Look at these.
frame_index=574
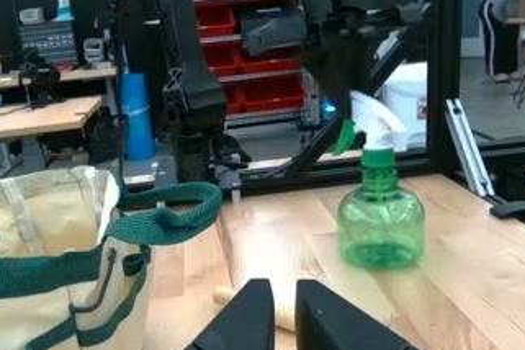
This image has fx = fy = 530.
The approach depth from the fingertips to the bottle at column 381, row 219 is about 370 millimeters.
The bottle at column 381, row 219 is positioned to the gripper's right.
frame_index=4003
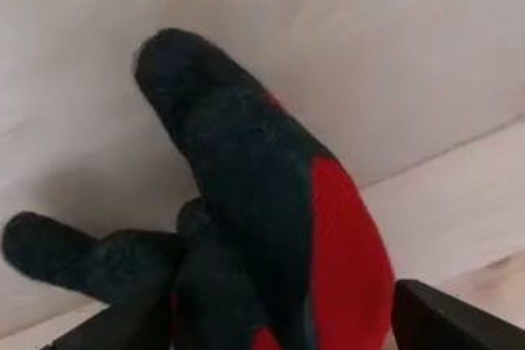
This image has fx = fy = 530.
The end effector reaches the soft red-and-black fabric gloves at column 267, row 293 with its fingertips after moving 5 millimeters to the left, 11 millimeters up and 14 millimeters back.
